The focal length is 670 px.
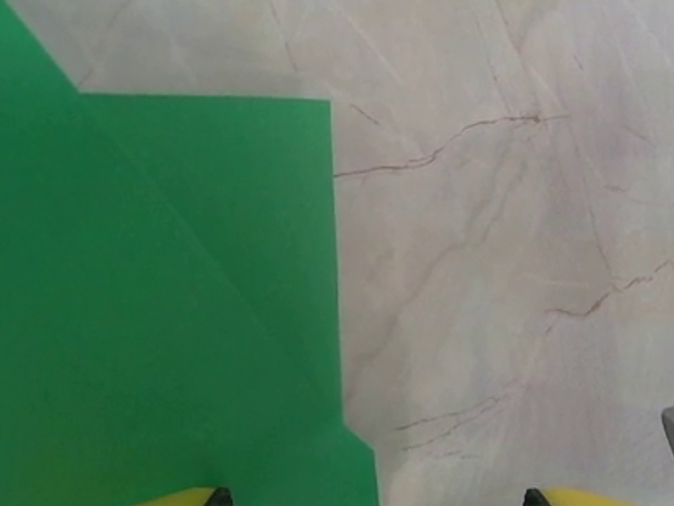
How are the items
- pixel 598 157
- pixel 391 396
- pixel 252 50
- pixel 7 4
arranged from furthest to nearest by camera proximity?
pixel 598 157 → pixel 391 396 → pixel 252 50 → pixel 7 4

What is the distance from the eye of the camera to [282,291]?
10.3 cm

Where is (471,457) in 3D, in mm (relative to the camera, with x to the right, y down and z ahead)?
(28, 43, 138)

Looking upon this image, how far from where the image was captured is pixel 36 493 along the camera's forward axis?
81 millimetres

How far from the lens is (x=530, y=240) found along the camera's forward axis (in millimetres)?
149

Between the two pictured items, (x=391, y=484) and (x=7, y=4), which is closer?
(x=7, y=4)

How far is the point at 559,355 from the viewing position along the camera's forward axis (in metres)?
0.159

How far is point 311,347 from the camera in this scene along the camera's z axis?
108 mm

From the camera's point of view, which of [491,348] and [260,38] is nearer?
[260,38]

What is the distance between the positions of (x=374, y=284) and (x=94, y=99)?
5.6 centimetres

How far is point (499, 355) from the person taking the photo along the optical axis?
143 mm

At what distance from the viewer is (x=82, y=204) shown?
82mm

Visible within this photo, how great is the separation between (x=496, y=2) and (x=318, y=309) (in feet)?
0.251

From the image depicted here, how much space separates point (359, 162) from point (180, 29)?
37 mm

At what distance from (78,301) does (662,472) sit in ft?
0.633

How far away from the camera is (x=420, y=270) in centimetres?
12.5

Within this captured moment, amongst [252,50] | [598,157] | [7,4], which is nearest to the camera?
[7,4]

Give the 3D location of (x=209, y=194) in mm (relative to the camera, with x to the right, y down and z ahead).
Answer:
(-18, -8, 94)

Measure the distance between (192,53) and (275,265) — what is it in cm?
3.2

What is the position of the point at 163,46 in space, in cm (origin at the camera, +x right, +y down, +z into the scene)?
(-2.3, -2.7, 9.0)

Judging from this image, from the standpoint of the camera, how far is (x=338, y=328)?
4.44 inches

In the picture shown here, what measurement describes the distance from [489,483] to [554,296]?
0.046m

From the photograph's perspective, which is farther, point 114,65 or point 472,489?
point 472,489
